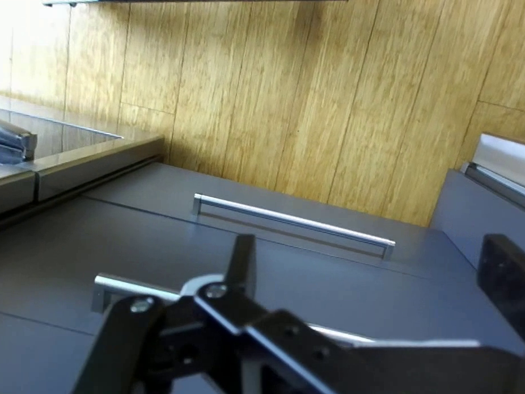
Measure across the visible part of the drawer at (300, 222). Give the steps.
Real span ≈ 67.7 cm
Opposite edges: (118, 178), (463, 262)
Span in the image = sqrt((463 - 118)^2 + (262 - 178)^2) = 355 px
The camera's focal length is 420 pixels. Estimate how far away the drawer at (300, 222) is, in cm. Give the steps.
Distance from the camera = focal length * real span / span in the image = 420 * 67.7 / 355 = 80.1 cm
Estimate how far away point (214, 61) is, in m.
0.974
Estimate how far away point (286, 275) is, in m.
0.557
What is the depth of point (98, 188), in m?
0.724
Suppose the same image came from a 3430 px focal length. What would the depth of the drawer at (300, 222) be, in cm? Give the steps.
Distance from the camera = focal length * real span / span in the image = 3430 * 67.7 / 355 = 654.1 cm
